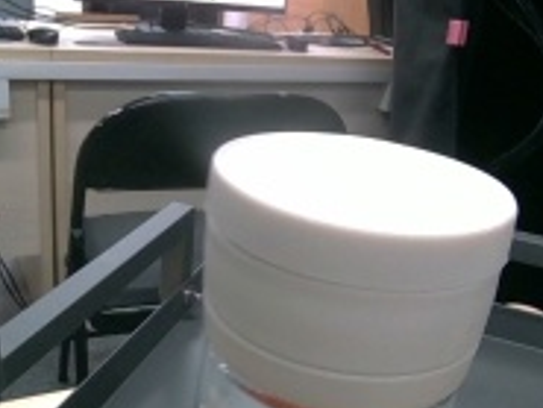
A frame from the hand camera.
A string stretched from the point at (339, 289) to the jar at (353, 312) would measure 0.5 cm.
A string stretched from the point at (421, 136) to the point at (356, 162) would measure 141.7 cm.
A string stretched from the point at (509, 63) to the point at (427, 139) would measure 25.7 cm.
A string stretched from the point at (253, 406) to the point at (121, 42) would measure 155.2 cm.
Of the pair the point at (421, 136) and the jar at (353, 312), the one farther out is the point at (421, 136).
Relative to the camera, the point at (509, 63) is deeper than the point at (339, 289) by 140.3 cm.
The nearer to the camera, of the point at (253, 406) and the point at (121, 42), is the point at (253, 406).
